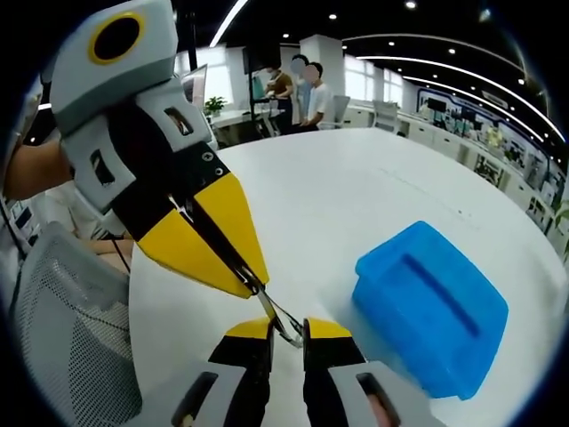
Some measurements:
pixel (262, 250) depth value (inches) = 9.5
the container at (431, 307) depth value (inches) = 5.9
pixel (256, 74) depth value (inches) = 53.2
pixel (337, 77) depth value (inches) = 124.7
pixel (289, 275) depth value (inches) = 8.2
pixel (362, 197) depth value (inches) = 12.8
